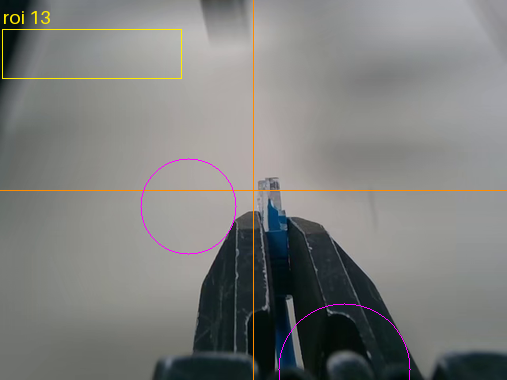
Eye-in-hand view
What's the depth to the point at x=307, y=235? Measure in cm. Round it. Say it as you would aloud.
Eight centimetres
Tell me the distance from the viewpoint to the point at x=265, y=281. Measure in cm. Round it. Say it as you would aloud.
Six centimetres
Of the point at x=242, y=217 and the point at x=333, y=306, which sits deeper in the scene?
The point at x=242, y=217
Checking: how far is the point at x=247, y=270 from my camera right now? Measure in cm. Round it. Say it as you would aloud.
Seven centimetres
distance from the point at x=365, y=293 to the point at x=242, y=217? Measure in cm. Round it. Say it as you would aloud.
Four centimetres
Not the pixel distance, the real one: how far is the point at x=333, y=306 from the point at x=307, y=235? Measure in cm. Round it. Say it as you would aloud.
Two centimetres
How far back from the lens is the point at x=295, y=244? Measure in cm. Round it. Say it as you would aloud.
Eight centimetres
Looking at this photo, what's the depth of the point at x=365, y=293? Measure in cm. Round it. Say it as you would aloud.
Six centimetres
